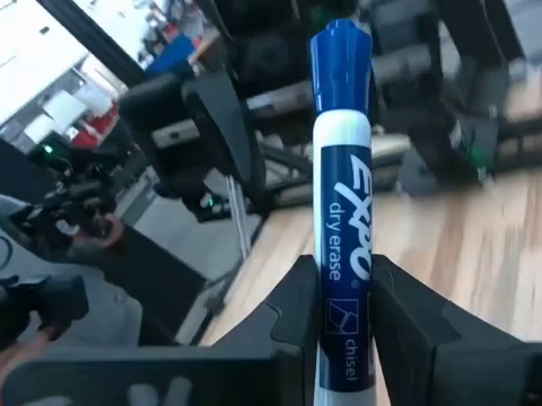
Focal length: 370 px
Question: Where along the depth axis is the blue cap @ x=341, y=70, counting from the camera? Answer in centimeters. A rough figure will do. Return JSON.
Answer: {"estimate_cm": 10}

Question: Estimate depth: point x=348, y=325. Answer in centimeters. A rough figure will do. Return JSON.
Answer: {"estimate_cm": 9}

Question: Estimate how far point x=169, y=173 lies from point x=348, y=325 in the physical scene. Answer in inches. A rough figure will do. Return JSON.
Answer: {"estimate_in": 7}

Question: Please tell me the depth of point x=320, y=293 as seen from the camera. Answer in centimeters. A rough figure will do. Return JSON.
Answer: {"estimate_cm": 9}

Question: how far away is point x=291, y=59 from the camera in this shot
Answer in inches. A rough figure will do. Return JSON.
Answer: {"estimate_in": 8}

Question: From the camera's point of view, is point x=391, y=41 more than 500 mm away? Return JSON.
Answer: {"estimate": false}

